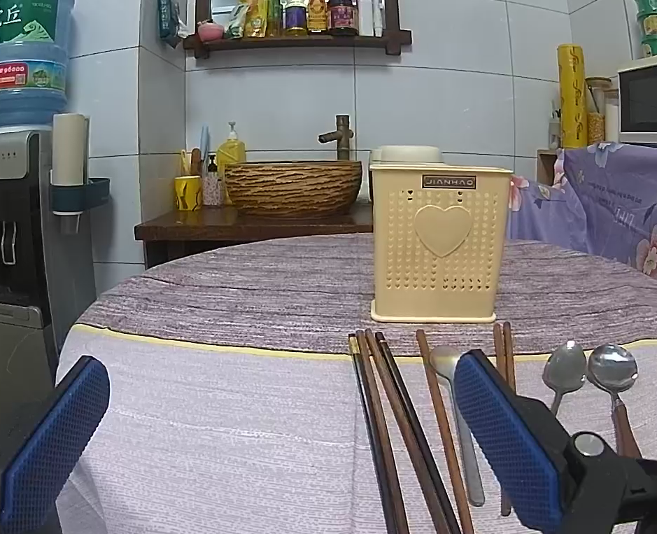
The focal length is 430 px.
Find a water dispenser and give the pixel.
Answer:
(14, 211)

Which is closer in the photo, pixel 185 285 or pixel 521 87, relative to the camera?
pixel 185 285

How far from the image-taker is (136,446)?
9.04 inches

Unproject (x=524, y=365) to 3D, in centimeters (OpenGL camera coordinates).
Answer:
(16.8, -8.6, -33.4)

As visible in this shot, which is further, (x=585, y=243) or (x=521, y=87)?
(x=521, y=87)

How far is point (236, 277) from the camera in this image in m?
0.58

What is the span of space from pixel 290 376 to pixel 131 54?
1026 mm

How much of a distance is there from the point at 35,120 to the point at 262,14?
31.41 inches

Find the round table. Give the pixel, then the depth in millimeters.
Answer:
(246, 464), 226 millimeters

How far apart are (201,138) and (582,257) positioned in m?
1.20

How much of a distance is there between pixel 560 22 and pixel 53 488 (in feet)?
6.12

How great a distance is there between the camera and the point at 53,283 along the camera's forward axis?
883 mm

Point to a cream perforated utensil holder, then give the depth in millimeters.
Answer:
[439, 244], 410 millimeters

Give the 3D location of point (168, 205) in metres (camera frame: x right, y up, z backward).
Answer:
(-0.490, 0.187, -1.252)

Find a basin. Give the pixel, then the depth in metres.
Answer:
(293, 186), 1.031 metres

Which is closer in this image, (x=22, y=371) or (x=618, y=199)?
(x=22, y=371)

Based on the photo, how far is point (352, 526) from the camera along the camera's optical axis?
181 mm

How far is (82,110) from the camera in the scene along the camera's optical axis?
986mm

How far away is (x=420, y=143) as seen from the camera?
1430 mm

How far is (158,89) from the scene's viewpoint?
111.6 centimetres

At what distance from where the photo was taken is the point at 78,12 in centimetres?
90.8
